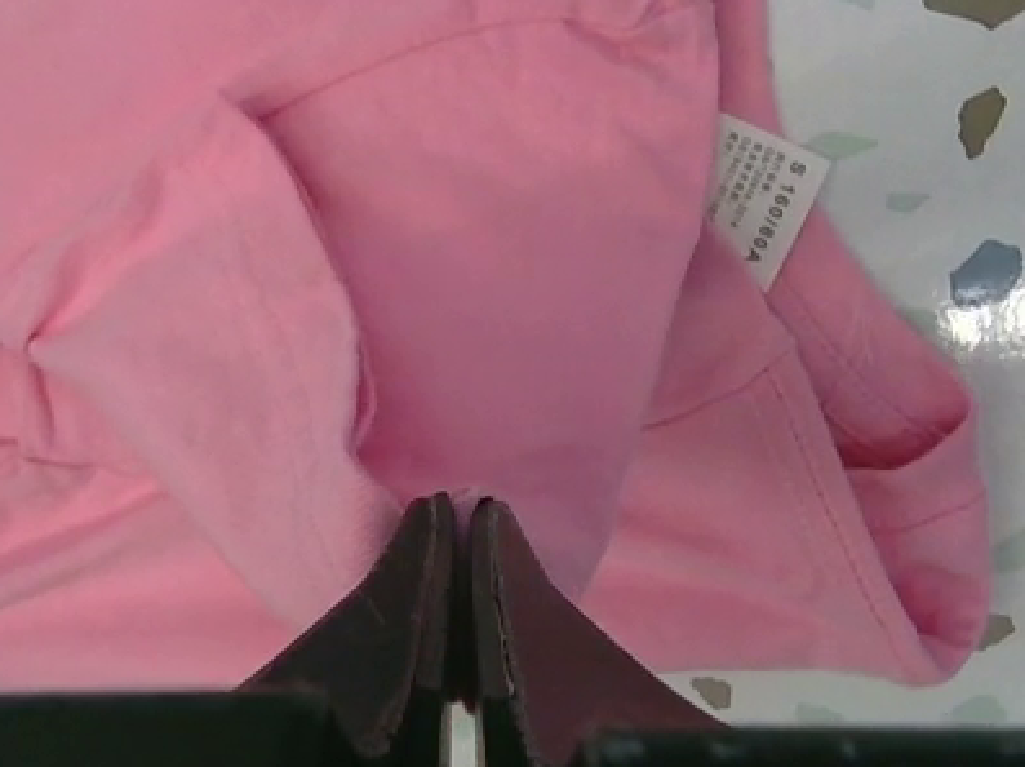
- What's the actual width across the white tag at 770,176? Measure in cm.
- Roughly 2.0 cm.
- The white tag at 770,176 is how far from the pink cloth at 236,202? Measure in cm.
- Roughly 12.0 cm.
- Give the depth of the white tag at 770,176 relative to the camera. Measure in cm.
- Roughly 21.4 cm.
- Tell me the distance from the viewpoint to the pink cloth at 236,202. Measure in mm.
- Roughly 236 mm.
